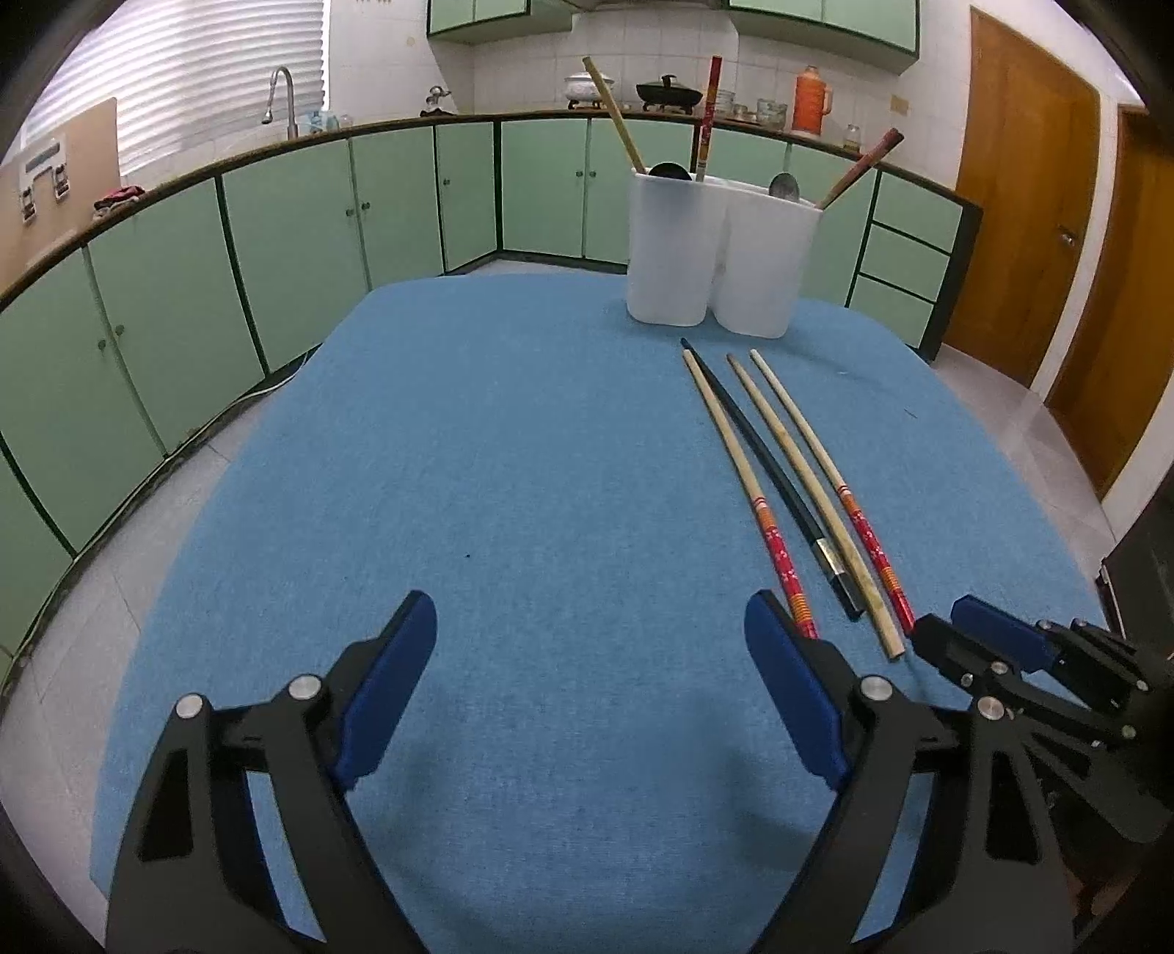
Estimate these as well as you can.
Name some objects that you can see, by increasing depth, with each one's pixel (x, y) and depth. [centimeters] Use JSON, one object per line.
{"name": "metal spoon", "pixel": [784, 186], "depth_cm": 29.7}
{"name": "green cabinet", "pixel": [293, 219], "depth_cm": 97.7}
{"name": "green cabinet", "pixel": [395, 175], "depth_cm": 125.2}
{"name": "green cabinet", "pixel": [750, 158], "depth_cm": 132.9}
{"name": "green cabinet", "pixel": [833, 260], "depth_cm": 145.7}
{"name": "green cabinet", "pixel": [465, 152], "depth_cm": 152.6}
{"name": "green cabinet", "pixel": [610, 174], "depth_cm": 160.6}
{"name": "green cabinet", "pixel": [543, 161], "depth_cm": 166.5}

